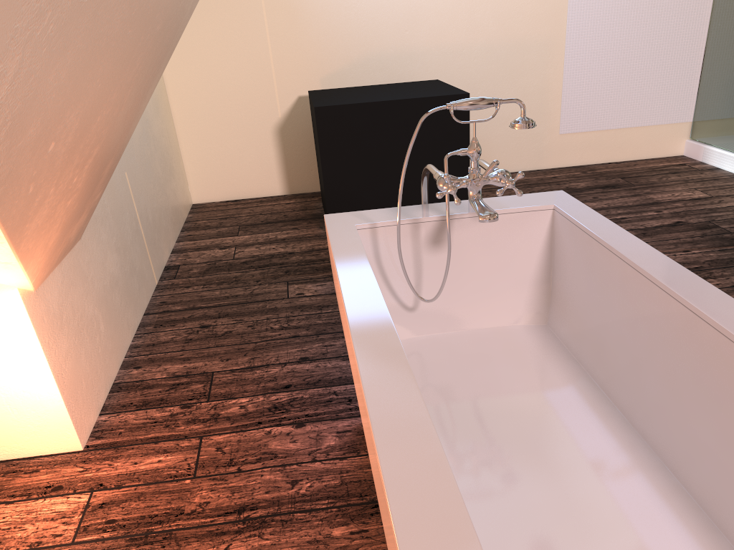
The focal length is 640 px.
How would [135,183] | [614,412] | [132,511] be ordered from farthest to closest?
[135,183] > [132,511] > [614,412]

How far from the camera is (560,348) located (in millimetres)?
1902

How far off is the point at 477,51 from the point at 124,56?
368 cm

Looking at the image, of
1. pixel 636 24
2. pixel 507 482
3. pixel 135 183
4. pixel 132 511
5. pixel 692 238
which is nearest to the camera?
pixel 507 482

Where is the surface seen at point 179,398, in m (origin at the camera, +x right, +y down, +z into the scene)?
(-0.69, 0.36, 2.35)

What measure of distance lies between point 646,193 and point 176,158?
10.5ft

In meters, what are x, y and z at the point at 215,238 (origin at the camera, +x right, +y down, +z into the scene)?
(-0.96, -0.39, 4.00)

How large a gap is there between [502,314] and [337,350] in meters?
0.79

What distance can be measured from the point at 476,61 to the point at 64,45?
4112mm

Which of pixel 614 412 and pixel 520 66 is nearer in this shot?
pixel 614 412

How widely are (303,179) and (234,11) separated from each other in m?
1.22

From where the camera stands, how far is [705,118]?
4.79m

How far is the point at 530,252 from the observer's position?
2.02 m

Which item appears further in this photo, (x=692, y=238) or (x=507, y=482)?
(x=692, y=238)

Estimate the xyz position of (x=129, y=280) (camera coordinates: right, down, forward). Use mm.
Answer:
(-1077, -91, 2880)

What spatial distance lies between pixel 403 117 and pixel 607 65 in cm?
205

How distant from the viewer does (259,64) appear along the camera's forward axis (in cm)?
440

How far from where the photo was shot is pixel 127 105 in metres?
1.73

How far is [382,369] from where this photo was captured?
1159mm

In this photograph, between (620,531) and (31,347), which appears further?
(31,347)

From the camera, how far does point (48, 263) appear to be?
6.13ft

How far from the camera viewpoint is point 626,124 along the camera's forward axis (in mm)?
4903

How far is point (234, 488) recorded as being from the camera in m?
1.90
